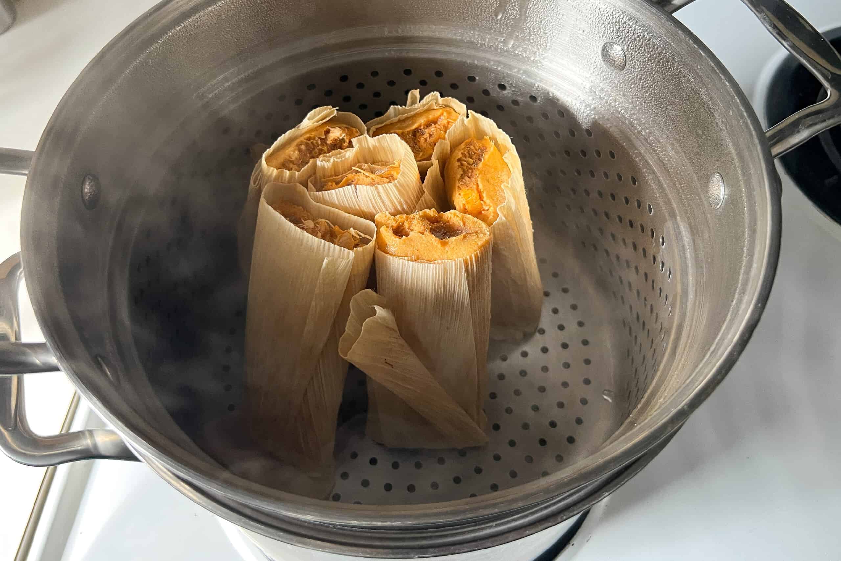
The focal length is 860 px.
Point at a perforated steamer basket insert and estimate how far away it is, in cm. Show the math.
Pixel: (525, 377)
Opposite edges: (134, 259), (676, 301)
Span in the image = √((676 - 134)² + (301 - 259)²) = 544 px
Actual span ≈ 24.3 cm
Distance from the camera = focal length × actual span / span in the image = 860 × 24.3 / 544 = 38.4 cm
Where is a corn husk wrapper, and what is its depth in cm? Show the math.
Pixel: (299, 327)
Opposite edges: (291, 463), (304, 188)
Span in the image = √((304 - 291)² + (463 - 188)²) = 275 px
Actual span ≈ 11.3 cm
Distance from the camera = focal length × actual span / span in the image = 860 × 11.3 / 275 = 35.3 cm
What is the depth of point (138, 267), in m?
0.344
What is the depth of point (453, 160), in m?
0.369
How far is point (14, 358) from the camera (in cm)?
26.6
